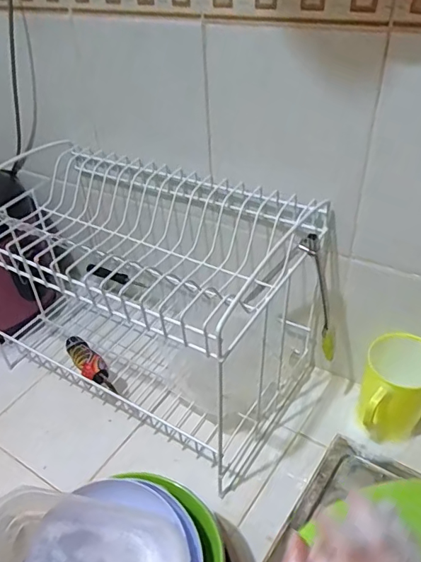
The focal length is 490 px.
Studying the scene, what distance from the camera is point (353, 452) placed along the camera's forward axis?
647mm

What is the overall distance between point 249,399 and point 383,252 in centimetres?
25.5

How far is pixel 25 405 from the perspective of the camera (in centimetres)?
74.4

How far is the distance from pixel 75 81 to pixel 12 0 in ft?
0.386

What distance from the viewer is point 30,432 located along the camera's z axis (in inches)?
27.59

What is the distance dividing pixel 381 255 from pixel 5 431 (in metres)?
0.586

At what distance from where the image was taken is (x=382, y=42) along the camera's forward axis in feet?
1.529

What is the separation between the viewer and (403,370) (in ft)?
2.109

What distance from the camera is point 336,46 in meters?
0.489

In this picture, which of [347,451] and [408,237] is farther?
[347,451]

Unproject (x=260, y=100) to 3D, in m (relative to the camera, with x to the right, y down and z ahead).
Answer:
(0.056, -0.200, 0.573)

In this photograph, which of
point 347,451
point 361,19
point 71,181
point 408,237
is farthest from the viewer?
point 71,181

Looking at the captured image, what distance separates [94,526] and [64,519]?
0.030 m

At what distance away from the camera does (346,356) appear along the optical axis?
697mm

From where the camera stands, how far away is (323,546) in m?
0.314

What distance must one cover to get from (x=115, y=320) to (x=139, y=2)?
0.499m

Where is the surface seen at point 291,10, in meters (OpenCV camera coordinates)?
(0.075, -0.252, 0.491)

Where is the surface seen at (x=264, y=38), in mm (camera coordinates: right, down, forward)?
(55, -245, 527)

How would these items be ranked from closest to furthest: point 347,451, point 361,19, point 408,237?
1. point 361,19
2. point 408,237
3. point 347,451

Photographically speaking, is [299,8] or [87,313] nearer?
[299,8]

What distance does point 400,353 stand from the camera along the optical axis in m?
0.640

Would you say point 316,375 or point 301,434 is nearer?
point 301,434

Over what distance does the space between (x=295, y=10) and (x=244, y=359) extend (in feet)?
1.354
